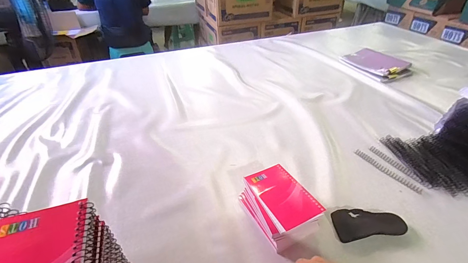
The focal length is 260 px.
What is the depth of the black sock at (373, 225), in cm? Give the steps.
Edges: (334, 228), (402, 218)
Real span ~ 12.2 cm
Span in the image = sqrt((402 - 334)**2 + (228 - 218)**2) = 69 px
Distance from the camera = focal length * real span / span in the image = 260 * 12.2 / 69 = 46.0 cm
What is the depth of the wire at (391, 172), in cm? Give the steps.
Edges: (354, 151), (422, 192)
Real span ~ 17.2 cm
Span in the image = sqrt((422 - 354)**2 + (192 - 151)**2) = 79 px
Distance from the camera = focal length * real span / span in the image = 260 * 17.2 / 79 = 56.6 cm
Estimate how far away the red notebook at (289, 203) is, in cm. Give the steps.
Edges: (260, 170), (304, 224)
Real span ~ 11.9 cm
Span in the image = sqrt((304 - 260)**2 + (224 - 170)**2) = 70 px
Distance from the camera = focal length * real span / span in the image = 260 * 11.9 / 70 = 44.2 cm
